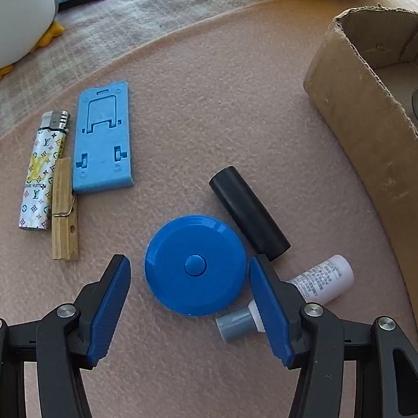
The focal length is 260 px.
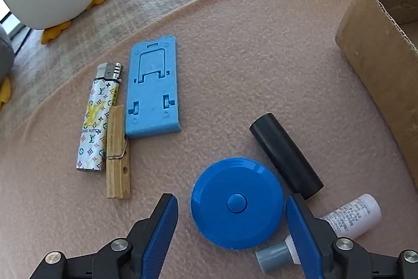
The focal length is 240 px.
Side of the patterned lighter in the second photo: left.
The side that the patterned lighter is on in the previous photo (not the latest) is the left.
